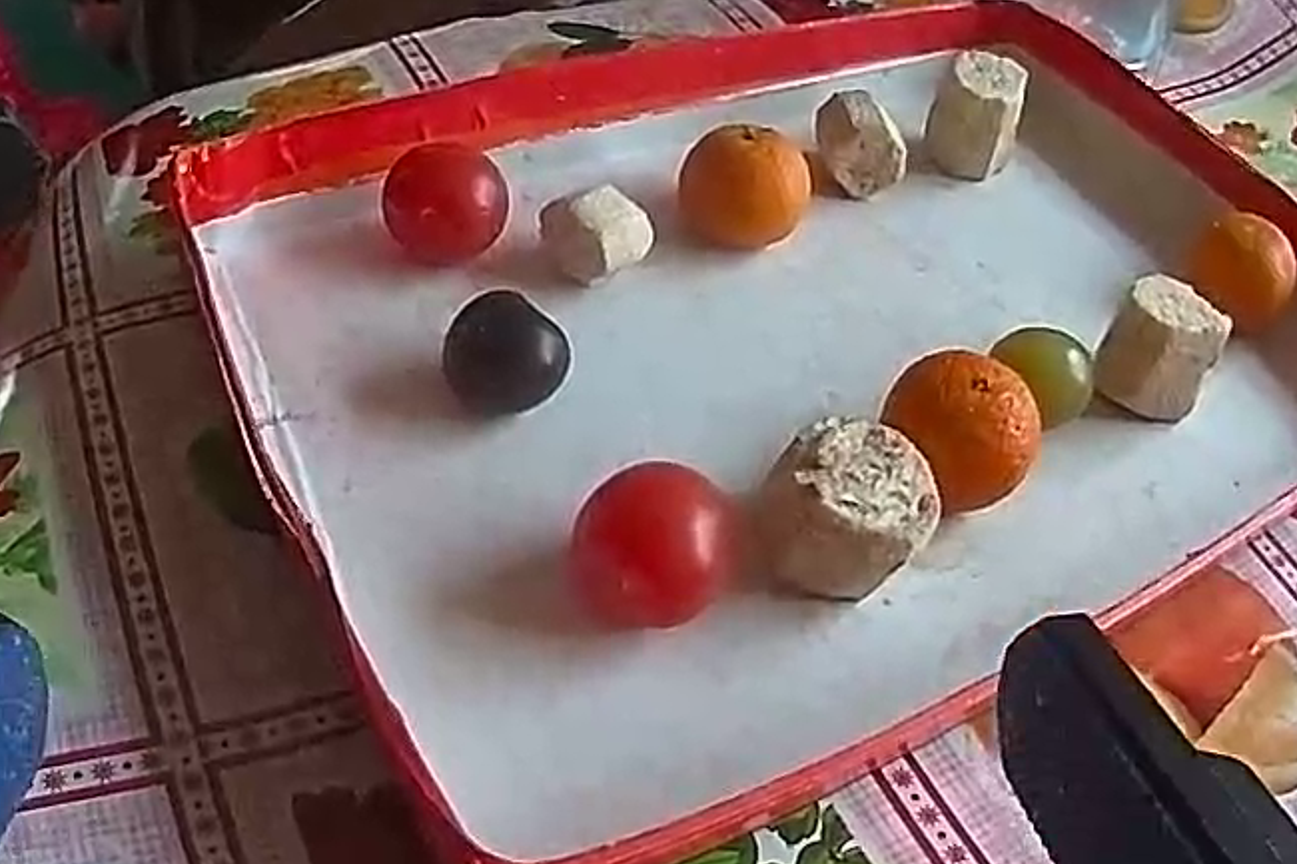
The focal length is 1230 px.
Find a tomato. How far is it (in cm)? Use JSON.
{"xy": [651, 541], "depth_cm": 22.0}
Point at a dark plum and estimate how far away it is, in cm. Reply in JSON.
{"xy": [503, 352], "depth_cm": 26.5}
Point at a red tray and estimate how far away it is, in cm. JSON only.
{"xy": [585, 78], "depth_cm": 34.5}
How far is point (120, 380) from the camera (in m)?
0.28
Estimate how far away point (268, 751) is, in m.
0.21
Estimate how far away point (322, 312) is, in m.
0.30
